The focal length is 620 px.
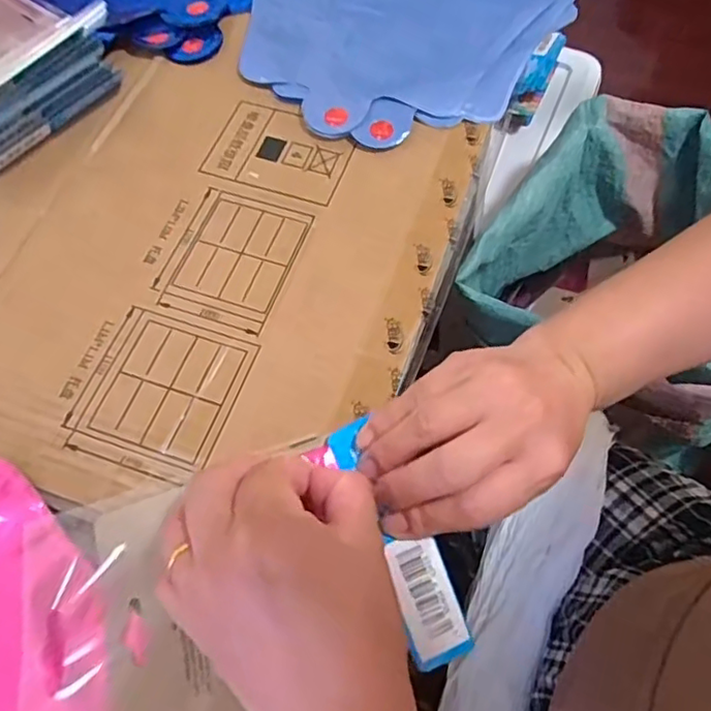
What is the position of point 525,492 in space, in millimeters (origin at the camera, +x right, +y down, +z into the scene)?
(75, 59, 273)

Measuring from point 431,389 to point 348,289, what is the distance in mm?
94

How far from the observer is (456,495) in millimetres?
274

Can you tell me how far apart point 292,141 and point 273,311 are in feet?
0.407

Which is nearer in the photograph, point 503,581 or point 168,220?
point 168,220

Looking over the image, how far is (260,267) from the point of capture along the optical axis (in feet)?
1.216

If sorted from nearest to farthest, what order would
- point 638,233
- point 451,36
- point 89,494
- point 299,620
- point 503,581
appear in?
point 299,620 < point 89,494 < point 451,36 < point 503,581 < point 638,233

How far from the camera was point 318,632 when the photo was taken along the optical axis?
0.231 meters

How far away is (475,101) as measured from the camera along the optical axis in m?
0.398

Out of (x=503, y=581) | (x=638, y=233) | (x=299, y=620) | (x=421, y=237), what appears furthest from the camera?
(x=638, y=233)

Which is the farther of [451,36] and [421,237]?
[451,36]

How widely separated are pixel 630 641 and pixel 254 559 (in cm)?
26.3

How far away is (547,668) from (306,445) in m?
0.242

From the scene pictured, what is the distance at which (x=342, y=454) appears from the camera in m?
0.321

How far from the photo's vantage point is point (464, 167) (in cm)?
38.4

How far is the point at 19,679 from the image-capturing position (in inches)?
11.58

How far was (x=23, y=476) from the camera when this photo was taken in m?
0.337

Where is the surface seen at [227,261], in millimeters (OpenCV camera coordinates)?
(-74, -57, 375)

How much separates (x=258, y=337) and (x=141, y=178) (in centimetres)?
14.2

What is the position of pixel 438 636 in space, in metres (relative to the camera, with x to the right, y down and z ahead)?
(0.037, 0.119, 0.280)

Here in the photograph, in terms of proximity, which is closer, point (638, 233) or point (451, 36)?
point (451, 36)

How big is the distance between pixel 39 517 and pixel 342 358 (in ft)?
0.538

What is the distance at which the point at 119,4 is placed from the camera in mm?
464
